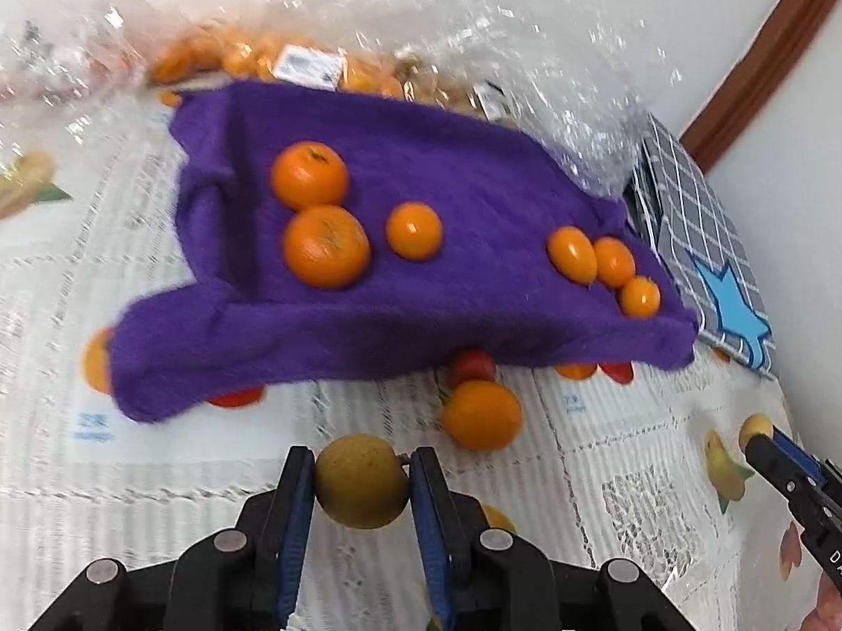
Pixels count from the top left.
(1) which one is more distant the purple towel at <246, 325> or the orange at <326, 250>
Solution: the orange
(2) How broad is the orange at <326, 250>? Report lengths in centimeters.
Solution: around 4.0 centimeters
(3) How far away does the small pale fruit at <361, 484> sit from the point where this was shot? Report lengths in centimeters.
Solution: around 10.9 centimeters
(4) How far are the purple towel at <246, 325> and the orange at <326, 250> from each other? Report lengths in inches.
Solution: around 2.3 inches
